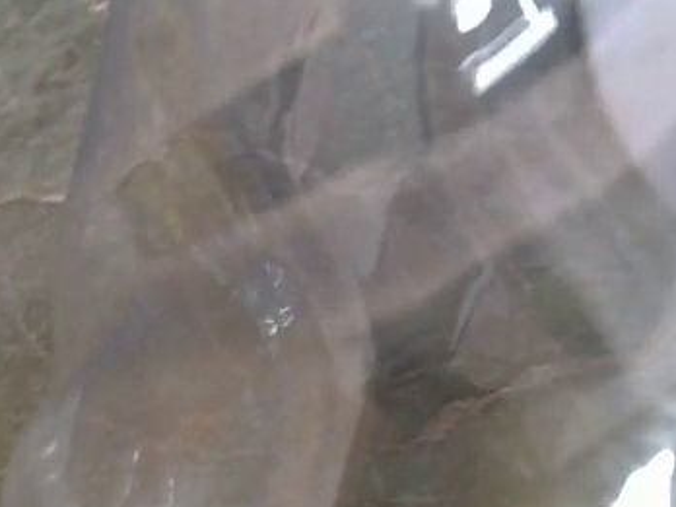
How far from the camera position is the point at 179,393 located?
0.271ft

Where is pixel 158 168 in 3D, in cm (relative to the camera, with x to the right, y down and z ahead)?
(-1.9, -0.9, 8.2)

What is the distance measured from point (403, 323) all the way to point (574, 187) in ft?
0.077

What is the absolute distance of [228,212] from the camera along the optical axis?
0.083 meters

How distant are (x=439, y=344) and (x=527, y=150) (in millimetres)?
23

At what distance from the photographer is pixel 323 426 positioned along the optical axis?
86mm

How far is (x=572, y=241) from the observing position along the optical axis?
87 millimetres

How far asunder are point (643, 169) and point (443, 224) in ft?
0.072

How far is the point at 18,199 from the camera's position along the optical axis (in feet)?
0.268

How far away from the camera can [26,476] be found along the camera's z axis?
0.281ft

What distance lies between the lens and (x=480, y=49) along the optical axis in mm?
82

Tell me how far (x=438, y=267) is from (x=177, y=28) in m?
0.038

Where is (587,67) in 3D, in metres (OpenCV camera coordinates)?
(0.026, -0.019, 0.084)

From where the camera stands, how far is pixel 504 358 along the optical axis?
0.290 feet
